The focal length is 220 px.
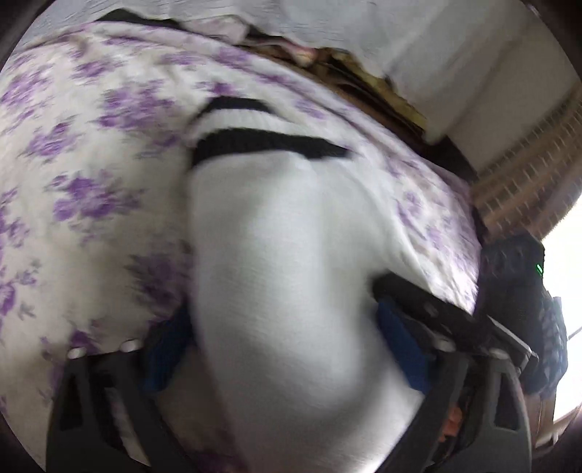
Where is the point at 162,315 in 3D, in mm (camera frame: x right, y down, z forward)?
(-58, 35, 88)

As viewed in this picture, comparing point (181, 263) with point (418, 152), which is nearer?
point (181, 263)

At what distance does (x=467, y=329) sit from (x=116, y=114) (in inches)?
10.73

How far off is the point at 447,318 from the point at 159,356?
13.5 centimetres

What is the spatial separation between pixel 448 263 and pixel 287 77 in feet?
1.290

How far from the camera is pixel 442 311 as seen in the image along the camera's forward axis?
9.5 centimetres

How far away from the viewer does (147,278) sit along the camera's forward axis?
0.090 metres

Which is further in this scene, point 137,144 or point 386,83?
point 386,83

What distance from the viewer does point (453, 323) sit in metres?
0.086

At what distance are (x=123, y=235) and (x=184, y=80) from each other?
168 mm

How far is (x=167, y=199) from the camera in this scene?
0.112 meters

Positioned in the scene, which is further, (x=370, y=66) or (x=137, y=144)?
(x=370, y=66)

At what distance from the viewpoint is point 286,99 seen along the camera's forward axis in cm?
21.3

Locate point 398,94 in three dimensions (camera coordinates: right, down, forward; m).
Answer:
(0.278, -0.367, 0.430)

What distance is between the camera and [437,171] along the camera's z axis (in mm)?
488

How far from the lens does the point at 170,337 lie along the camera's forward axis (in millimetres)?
76

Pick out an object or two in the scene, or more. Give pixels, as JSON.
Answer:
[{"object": "white sock", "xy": [287, 262]}, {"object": "purple-flowered bedsheet", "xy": [90, 153]}]

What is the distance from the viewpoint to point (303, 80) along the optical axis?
234 millimetres
